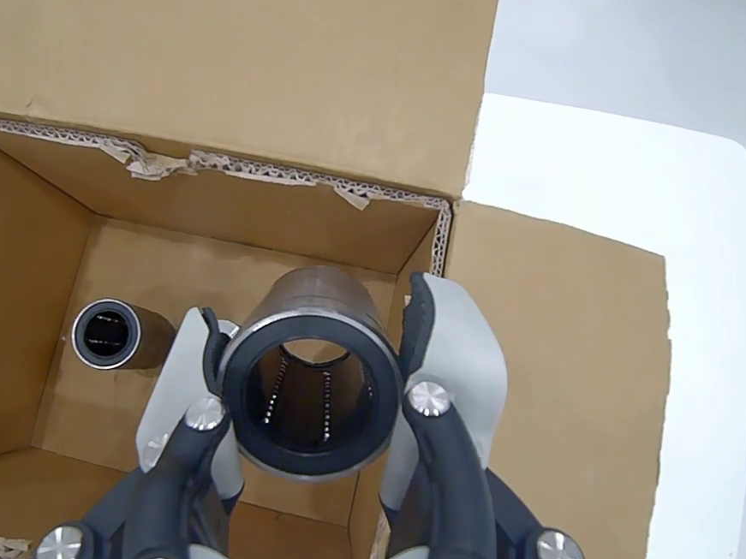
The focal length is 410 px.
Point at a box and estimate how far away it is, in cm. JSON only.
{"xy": [178, 118], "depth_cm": 21.5}
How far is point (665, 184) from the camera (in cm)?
37.2
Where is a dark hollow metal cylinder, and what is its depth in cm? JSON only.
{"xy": [113, 335], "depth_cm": 32.1}
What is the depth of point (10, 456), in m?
0.319
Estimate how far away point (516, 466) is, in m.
0.193
